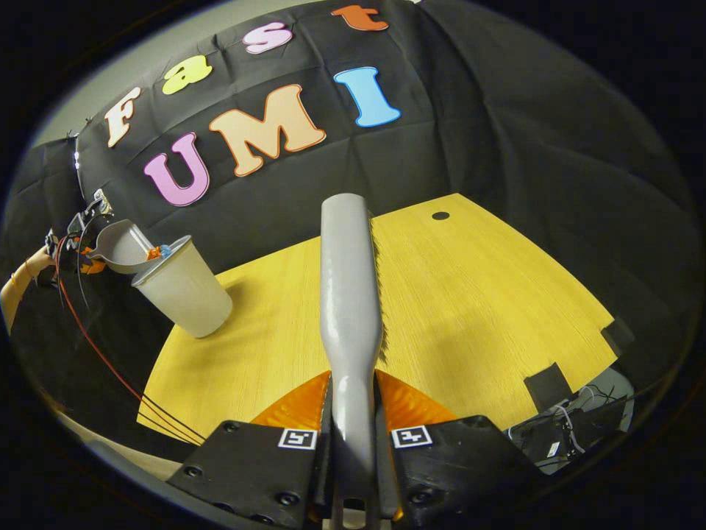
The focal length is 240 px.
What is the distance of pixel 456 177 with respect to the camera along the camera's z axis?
810 mm

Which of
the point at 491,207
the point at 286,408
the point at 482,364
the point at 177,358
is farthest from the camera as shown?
the point at 491,207

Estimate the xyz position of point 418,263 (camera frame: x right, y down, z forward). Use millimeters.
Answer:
(138, -5, 487)

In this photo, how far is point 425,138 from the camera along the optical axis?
71.5 cm

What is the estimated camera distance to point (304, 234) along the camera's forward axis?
2.763 ft

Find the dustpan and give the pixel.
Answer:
(122, 246)

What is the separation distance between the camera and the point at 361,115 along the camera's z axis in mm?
652

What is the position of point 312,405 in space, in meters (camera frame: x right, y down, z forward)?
(-0.019, 0.077, 0.095)

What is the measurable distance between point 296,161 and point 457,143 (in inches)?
23.79

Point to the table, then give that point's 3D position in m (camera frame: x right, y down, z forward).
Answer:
(482, 309), at (0.209, 0.080, 0.334)

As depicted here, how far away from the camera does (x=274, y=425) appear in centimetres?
7.6

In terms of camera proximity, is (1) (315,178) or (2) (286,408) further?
(1) (315,178)

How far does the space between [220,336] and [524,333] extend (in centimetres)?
59.7

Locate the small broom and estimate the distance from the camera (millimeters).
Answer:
(350, 294), 124 millimeters

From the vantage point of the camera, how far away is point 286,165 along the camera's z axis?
28.02 inches

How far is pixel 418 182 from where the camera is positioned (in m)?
0.805

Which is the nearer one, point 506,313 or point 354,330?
point 354,330

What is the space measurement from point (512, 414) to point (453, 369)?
0.115 metres

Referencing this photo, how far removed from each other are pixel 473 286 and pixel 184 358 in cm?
66.4

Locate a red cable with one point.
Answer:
(108, 364)

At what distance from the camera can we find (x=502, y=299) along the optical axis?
0.335m

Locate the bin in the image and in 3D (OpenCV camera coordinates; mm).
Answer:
[188,294], at (-358, 71, 421)
